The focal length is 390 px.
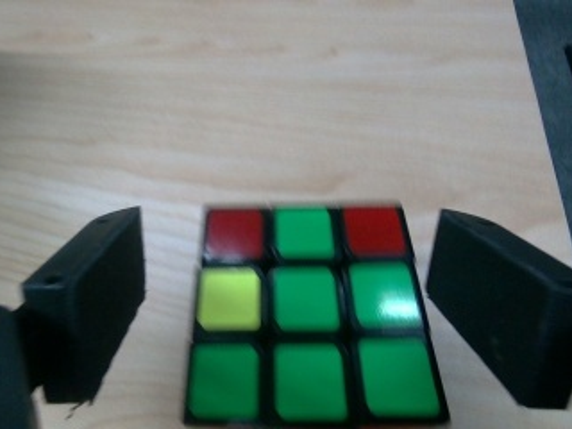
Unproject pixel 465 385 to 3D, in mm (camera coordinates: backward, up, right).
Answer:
(-139, -59, 61)

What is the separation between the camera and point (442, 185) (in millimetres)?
185

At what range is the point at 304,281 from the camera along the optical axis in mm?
97

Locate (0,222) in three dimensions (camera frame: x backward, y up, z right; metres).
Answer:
(-0.173, -0.004, -0.137)

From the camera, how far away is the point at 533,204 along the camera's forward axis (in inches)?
7.05

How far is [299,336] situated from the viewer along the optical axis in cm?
8.1

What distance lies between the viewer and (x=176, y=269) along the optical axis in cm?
16.1

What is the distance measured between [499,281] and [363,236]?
0.03 meters

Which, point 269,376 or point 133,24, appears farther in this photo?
point 133,24

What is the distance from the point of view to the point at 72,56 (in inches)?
9.64

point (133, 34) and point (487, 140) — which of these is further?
point (133, 34)

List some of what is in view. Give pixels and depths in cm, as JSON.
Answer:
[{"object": "scrambled puzzle cube", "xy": [311, 317], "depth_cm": 9.2}]

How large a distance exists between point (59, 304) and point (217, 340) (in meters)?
0.04

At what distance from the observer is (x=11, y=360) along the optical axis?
0.162 feet

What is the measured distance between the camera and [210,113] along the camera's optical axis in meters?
0.21

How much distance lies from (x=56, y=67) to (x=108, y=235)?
221 millimetres

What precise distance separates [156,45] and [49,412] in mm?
219

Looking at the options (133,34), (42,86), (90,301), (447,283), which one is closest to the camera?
(90,301)
